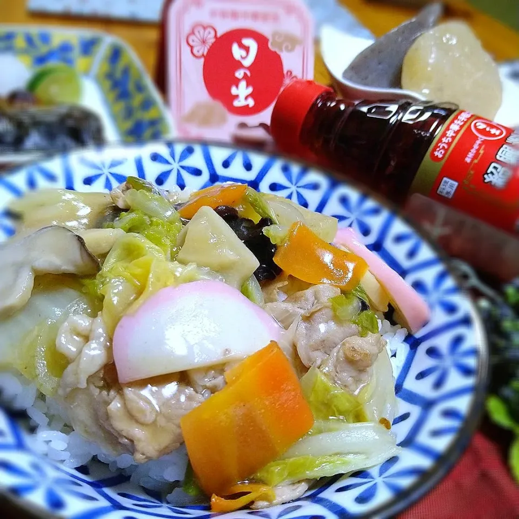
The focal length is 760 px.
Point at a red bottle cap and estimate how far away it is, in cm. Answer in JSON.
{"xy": [293, 112], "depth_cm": 31.4}
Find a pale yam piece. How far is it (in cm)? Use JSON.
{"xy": [453, 69], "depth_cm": 37.0}
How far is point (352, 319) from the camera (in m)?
0.315
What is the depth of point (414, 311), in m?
0.334
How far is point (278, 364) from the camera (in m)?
0.283
